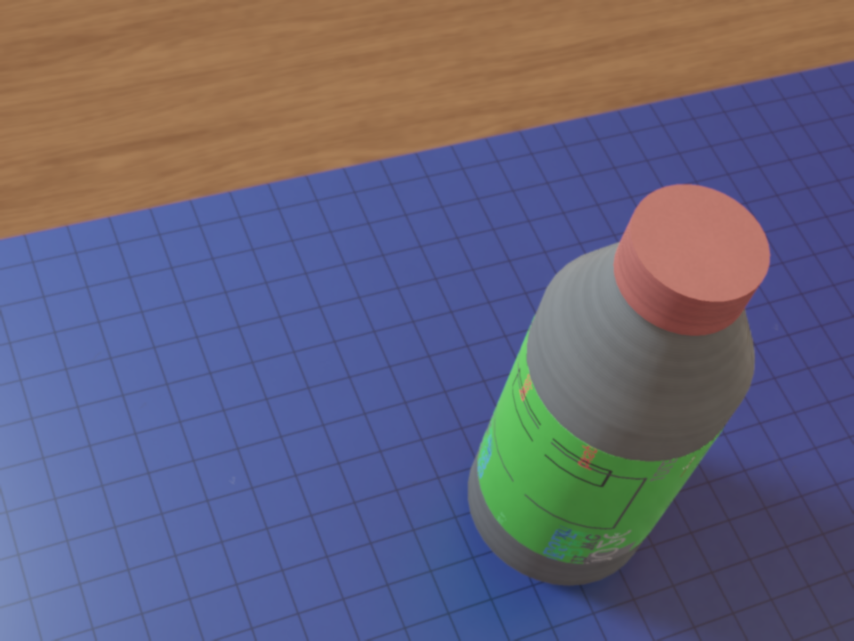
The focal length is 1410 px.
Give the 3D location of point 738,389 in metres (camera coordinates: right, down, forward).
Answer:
(0.070, 0.015, 0.315)

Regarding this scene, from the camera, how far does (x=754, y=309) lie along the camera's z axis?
17.43 inches

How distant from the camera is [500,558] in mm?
381

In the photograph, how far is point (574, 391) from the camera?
12.25 inches

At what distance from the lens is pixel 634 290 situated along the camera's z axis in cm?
29.3

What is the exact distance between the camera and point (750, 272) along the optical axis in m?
0.29

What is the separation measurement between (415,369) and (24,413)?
11.0 cm

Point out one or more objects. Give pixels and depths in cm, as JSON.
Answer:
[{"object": "bottle", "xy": [620, 387], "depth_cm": 30.6}]

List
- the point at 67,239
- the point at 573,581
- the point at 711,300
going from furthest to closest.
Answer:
the point at 67,239
the point at 573,581
the point at 711,300

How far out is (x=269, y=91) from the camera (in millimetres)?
1547

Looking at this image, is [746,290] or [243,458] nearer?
[746,290]

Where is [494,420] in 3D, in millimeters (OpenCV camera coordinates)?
(17, 26, 362)

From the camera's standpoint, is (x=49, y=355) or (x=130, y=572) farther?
(x=49, y=355)

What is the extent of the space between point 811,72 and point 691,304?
0.25 meters

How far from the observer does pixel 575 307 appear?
311 mm

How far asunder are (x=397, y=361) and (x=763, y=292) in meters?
0.12

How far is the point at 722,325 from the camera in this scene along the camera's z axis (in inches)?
11.63

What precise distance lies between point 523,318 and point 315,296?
63 millimetres
